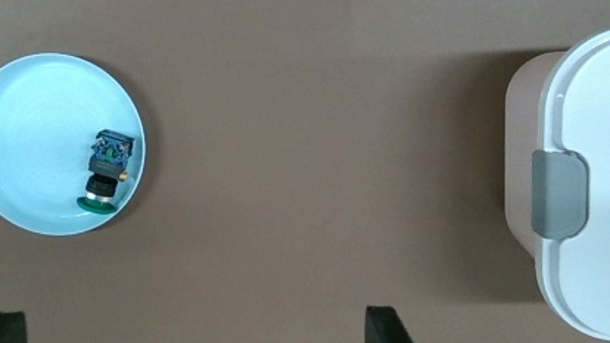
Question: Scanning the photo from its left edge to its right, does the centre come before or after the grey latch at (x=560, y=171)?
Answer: Before.

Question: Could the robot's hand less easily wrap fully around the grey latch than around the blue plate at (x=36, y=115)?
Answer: No.

